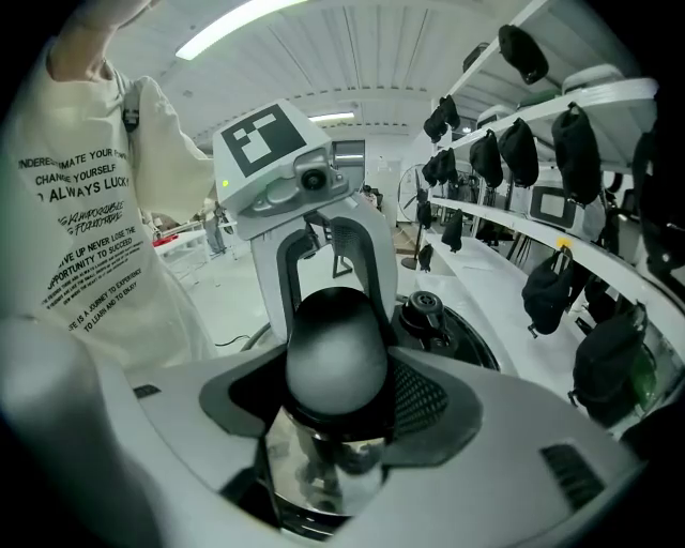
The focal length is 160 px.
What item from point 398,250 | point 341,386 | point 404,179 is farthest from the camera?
point 404,179

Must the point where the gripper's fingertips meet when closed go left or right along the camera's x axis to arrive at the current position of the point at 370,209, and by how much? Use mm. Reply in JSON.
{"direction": "right", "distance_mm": 33}

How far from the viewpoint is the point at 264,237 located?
123 millimetres

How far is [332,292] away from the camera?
112 millimetres

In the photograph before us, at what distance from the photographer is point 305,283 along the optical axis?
2108 millimetres

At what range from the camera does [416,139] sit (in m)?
3.245

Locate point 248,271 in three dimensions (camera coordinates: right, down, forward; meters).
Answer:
(-1.432, 0.014, 2.369)

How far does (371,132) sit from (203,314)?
5.160m

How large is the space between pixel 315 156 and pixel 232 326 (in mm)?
1771

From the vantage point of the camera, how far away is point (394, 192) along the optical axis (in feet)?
12.581

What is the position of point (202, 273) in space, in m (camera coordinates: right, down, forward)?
(-2.399, 0.054, 2.353)

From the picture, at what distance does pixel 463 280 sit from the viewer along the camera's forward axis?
79.5 cm

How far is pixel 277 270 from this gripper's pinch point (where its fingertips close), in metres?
0.067

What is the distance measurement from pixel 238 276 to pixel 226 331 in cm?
111.5

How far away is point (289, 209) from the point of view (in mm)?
121

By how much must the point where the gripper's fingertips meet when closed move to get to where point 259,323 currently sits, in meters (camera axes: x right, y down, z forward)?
(-0.771, 0.467, 1.337)

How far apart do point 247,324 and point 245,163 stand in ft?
5.508

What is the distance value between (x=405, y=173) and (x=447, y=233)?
357.3cm

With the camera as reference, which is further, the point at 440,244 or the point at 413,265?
the point at 413,265

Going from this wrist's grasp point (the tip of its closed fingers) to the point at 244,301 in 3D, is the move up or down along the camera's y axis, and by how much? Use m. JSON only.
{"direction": "down", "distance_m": 0.311}

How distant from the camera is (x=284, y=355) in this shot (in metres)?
0.082

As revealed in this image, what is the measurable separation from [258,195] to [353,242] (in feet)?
0.302

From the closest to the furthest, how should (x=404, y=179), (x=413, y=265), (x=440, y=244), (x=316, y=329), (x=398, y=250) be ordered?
1. (x=316, y=329)
2. (x=440, y=244)
3. (x=413, y=265)
4. (x=398, y=250)
5. (x=404, y=179)

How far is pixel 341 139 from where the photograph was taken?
12.086 ft

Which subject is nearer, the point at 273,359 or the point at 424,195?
the point at 273,359

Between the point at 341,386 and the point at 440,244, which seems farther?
the point at 440,244

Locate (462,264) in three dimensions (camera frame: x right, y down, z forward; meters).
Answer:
(0.818, -0.037, 0.922)
